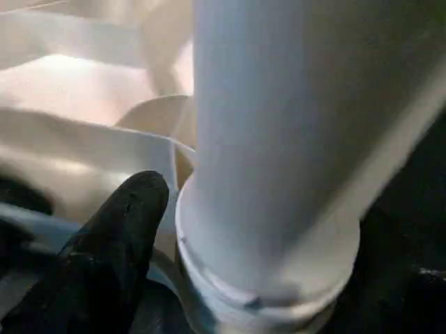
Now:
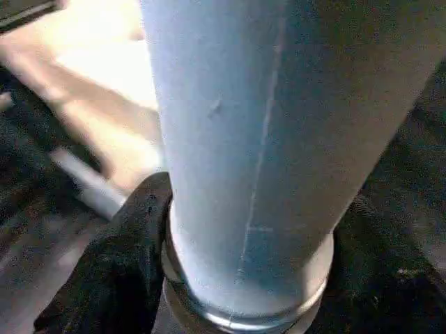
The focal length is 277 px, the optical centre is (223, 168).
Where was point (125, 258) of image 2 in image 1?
on the gripper
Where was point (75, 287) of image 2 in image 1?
on the gripper
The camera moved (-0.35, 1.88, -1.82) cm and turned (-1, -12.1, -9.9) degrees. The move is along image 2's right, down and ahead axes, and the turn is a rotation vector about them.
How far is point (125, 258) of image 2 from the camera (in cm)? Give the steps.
In image 1: it moves with the camera, so can't triangulate
Estimated depth ≈ 6.7 cm
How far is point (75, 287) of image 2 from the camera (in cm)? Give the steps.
In image 1: it moves with the camera, so can't triangulate
Estimated depth ≈ 6.1 cm
